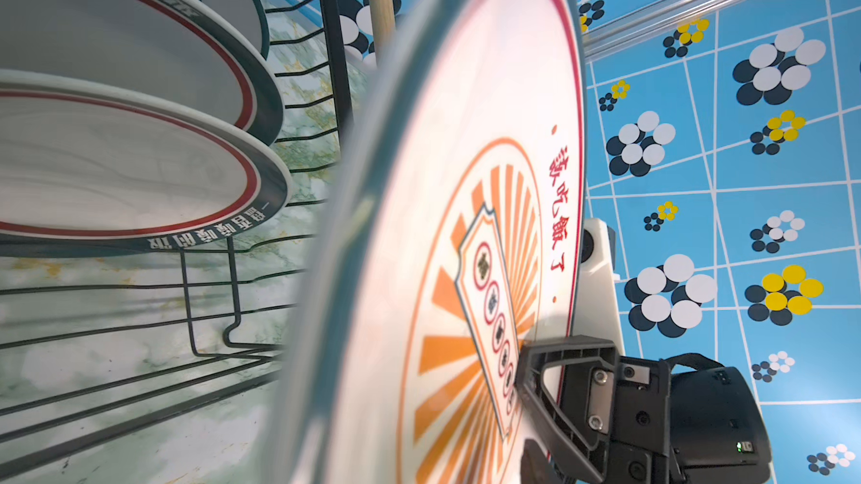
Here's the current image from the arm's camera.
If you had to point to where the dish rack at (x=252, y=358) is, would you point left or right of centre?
left
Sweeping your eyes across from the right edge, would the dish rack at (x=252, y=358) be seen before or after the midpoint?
after
